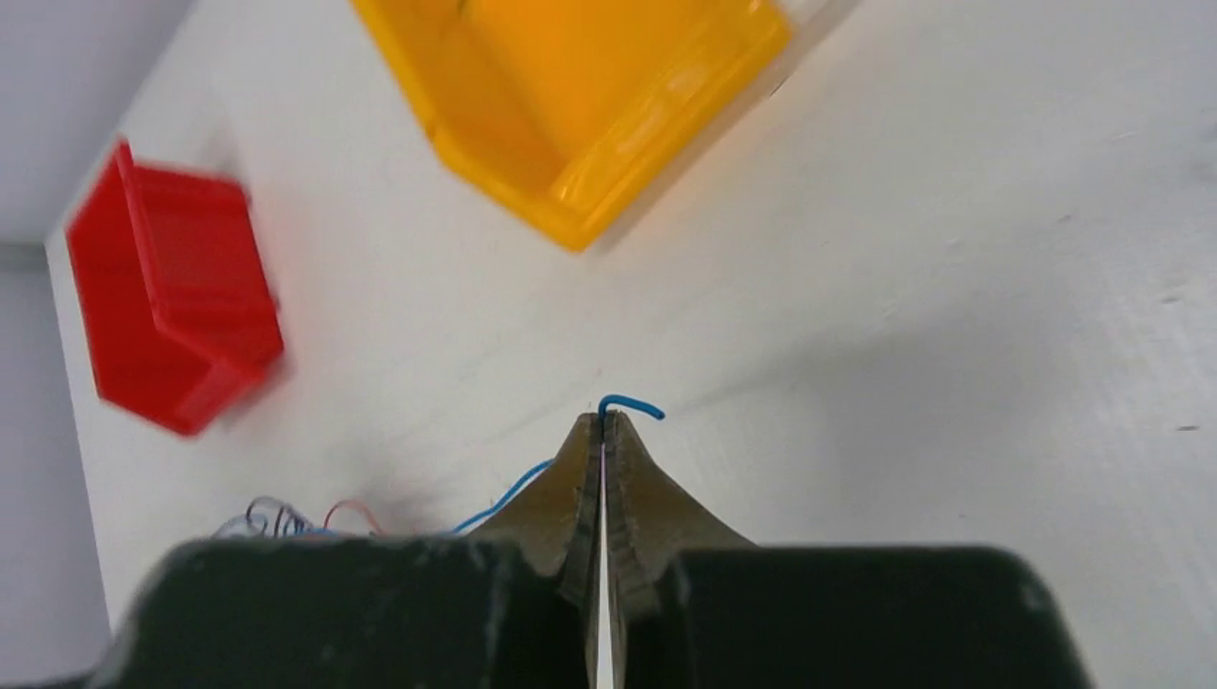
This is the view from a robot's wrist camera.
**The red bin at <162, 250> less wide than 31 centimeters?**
Yes.

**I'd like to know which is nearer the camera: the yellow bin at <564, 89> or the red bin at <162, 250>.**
The yellow bin.

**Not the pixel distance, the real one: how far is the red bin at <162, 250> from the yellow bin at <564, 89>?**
Roughly 29.1 centimeters.

